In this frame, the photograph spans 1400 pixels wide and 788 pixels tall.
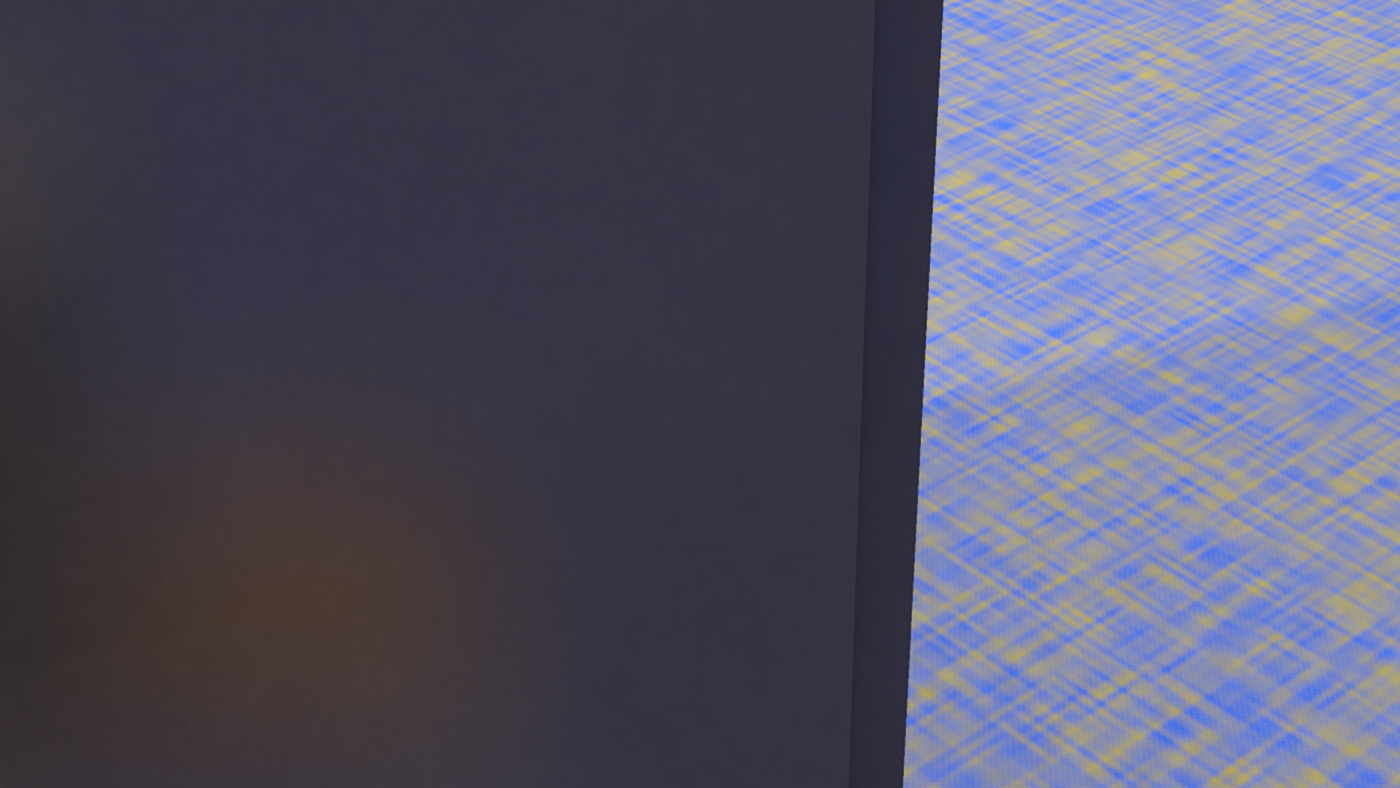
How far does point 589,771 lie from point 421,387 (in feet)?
0.20

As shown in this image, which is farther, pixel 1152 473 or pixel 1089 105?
pixel 1089 105

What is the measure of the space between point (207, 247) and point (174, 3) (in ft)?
0.10

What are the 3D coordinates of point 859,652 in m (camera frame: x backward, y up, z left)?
(-0.303, -0.033, -0.021)

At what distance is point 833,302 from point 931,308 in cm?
73.4

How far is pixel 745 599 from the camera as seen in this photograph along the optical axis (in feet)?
0.92

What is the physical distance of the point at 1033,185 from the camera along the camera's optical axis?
1073mm

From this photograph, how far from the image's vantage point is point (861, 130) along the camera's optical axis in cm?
24.5

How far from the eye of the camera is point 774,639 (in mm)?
284

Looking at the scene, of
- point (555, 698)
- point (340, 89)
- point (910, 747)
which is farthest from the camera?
point (910, 747)

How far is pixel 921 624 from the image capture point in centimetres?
81.4

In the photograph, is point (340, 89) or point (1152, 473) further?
point (1152, 473)

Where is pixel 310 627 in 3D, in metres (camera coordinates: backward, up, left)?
(-0.288, -0.029, 0.048)

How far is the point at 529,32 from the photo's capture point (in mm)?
241

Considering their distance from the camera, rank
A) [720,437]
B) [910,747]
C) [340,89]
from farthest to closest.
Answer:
[910,747] > [720,437] > [340,89]

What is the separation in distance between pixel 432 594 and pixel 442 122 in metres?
0.06

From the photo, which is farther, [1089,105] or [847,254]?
[1089,105]

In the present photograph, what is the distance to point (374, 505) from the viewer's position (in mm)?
277

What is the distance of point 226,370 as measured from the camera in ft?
0.88

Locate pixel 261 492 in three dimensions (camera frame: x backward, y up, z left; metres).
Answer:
(-0.277, -0.012, 0.052)

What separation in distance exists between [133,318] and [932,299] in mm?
746

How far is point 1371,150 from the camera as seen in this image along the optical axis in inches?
43.19

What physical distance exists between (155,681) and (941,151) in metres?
0.84
